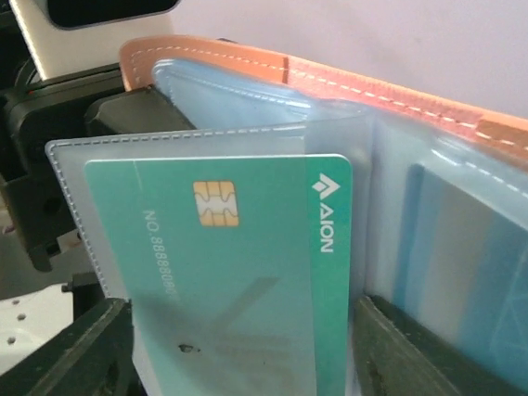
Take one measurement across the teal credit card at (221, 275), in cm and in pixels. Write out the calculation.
Real size ~ 5.3 cm
Endpoints: (122, 275), (348, 275)
Apparent size = 348 - 122 = 226 px
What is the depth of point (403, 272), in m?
0.079
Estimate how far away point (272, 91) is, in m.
0.086
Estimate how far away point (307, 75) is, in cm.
8.0
